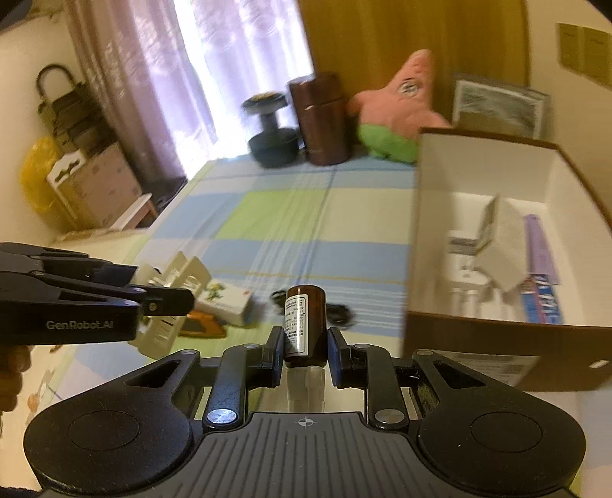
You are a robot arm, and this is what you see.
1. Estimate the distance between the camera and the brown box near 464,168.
0.396 meters
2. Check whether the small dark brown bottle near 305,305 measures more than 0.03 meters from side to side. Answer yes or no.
No
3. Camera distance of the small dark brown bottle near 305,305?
0.140 meters
